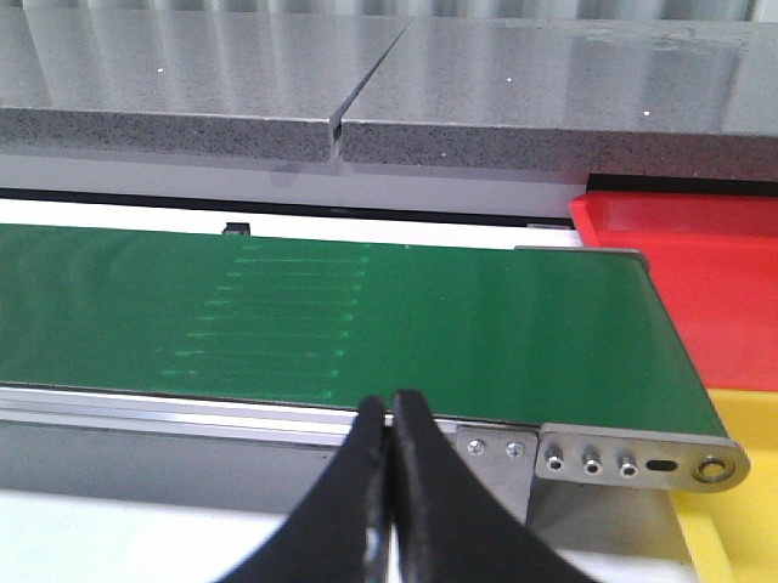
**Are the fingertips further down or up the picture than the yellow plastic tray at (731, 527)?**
Up.

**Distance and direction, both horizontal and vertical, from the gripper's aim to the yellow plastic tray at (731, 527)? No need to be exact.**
Right by 16cm / down by 14cm.

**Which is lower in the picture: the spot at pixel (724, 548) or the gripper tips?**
The spot at pixel (724, 548).

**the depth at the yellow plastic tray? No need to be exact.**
29cm.

